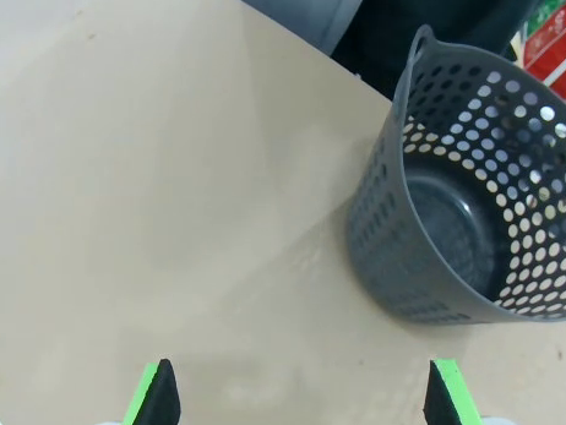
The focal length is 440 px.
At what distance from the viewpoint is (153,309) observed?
42.2 cm

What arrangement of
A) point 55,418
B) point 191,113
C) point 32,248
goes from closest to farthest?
point 55,418 → point 32,248 → point 191,113

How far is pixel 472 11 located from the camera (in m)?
0.462

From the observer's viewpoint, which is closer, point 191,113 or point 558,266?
point 558,266

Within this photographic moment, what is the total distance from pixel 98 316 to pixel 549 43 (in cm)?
207.5

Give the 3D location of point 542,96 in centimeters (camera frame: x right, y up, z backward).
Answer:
(24.1, 11.4, -36.0)

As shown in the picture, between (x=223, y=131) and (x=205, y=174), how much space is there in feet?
0.195

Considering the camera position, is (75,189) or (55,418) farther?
(75,189)

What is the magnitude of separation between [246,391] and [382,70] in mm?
447

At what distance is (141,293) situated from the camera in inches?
16.79

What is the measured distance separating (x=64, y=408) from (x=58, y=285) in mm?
124

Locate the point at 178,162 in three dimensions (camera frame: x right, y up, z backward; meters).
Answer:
(-0.117, 0.057, -0.485)

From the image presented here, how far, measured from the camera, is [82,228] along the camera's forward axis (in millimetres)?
440

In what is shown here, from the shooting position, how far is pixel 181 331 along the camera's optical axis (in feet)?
1.374

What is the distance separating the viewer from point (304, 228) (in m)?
0.480

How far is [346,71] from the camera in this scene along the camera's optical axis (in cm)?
57.3

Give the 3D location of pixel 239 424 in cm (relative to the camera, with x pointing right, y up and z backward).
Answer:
(-4.4, -20.3, -39.4)

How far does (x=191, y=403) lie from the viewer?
1.293 feet

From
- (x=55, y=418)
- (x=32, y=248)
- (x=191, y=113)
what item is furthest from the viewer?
(x=191, y=113)

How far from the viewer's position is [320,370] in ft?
1.398

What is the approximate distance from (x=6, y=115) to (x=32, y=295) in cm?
23.4

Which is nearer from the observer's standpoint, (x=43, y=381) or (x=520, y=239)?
(x=43, y=381)

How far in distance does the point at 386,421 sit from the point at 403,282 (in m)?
0.169
